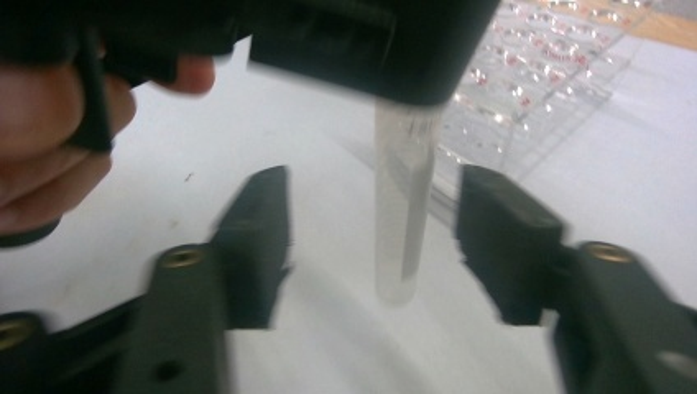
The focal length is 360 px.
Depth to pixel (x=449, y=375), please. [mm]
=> Roughly 158 mm.
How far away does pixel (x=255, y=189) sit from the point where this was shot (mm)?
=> Estimated at 93 mm.
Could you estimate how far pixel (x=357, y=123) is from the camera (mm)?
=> Looks like 273 mm.
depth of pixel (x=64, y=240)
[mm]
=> About 228 mm from the camera.
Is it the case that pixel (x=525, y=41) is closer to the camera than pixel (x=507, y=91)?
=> Nope
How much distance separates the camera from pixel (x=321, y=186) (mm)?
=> Pixel (x=321, y=186) sits about 236 mm away.
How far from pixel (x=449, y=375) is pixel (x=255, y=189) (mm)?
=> I'd say 125 mm.
